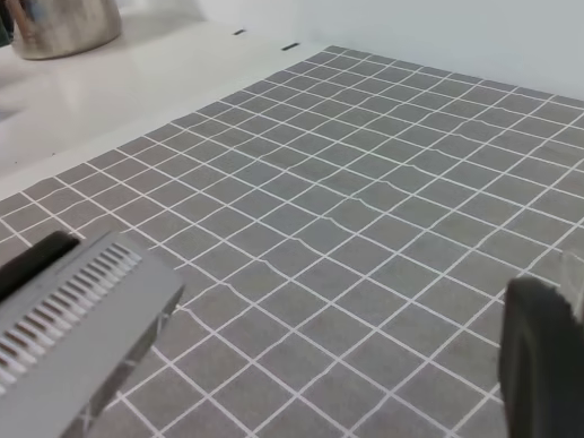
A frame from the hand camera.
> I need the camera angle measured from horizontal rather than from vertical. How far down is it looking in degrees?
32 deg
